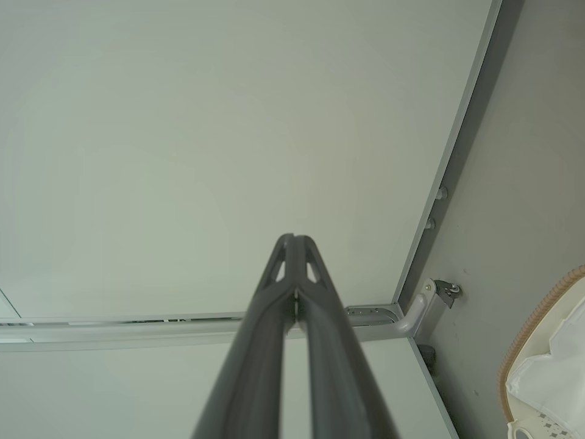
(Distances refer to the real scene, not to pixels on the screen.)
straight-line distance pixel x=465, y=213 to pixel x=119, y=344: 95 cm.
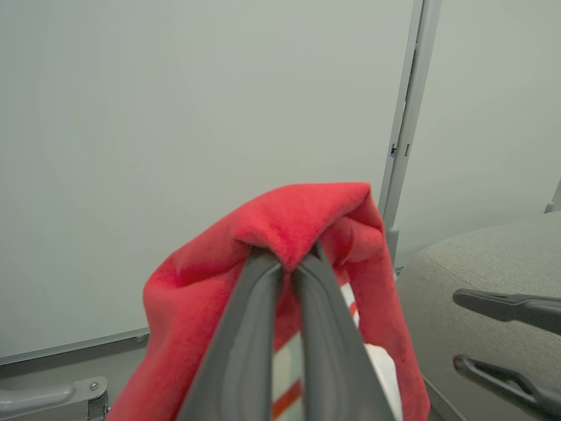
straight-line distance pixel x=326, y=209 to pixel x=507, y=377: 12 cm.
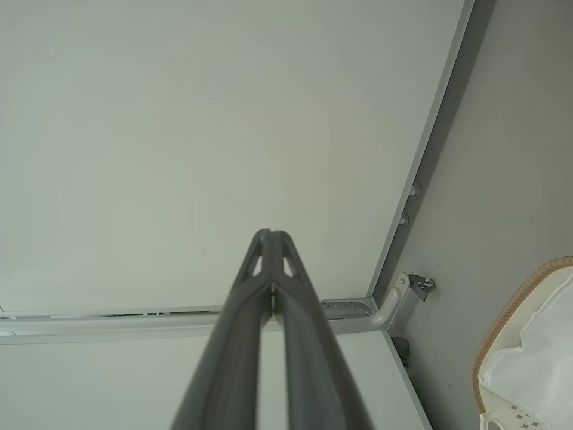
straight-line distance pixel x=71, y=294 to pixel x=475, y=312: 103 cm.
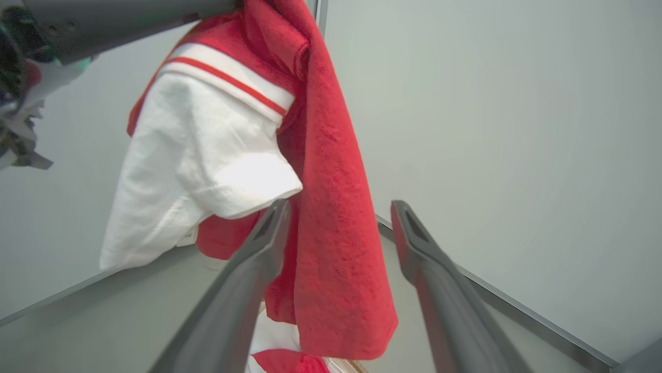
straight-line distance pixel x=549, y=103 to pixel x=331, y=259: 52 cm.
